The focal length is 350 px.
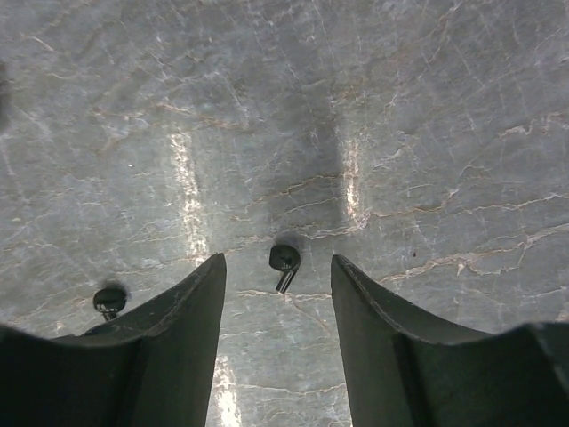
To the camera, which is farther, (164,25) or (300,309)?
(300,309)

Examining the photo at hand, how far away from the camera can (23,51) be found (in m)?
0.18

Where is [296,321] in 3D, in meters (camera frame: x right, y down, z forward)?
(0.008, 0.067, 0.216)

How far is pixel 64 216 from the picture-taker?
7.97 inches

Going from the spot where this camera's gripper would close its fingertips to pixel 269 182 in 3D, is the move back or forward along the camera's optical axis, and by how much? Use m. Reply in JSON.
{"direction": "forward", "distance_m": 0.043}

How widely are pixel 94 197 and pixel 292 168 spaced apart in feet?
0.38

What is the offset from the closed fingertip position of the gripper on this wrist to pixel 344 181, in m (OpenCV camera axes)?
(0.035, -0.039, 0.041)

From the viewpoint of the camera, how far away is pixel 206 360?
0.350 feet

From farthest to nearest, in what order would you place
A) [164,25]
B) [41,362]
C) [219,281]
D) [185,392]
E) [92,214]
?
[92,214] → [164,25] → [219,281] → [185,392] → [41,362]

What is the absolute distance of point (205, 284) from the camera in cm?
10.9

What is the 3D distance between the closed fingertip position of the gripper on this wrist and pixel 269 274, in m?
0.06

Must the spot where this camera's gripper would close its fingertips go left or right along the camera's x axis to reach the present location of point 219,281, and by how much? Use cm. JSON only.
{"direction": "left", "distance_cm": 2.2}

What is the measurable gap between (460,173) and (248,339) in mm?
159

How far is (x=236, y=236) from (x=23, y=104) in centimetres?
13.5

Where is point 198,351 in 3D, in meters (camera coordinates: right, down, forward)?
(-0.024, 0.039, 0.097)

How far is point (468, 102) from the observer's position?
0.18 metres

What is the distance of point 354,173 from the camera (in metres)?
0.19

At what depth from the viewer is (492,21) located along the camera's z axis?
0.541ft

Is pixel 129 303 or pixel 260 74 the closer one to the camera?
pixel 260 74

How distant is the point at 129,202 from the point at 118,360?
164 mm

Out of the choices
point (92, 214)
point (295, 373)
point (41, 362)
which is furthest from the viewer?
point (295, 373)

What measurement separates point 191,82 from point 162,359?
149mm

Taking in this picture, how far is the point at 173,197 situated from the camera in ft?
0.65

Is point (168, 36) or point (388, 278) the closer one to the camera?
point (168, 36)

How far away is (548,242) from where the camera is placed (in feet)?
0.64

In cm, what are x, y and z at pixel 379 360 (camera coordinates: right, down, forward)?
(2.1, 3.2, 7.6)

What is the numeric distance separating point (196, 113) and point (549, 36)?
0.18 meters
